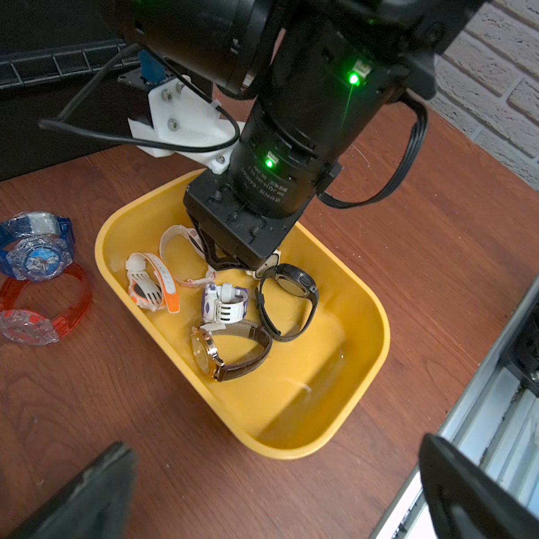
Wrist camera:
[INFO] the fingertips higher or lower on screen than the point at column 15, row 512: Higher
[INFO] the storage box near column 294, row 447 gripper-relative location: Right 0.9 centimeters, down 10.5 centimeters and forward 7.1 centimeters
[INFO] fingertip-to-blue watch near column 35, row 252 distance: 26.1 centimeters
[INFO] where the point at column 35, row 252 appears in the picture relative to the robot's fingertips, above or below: Above
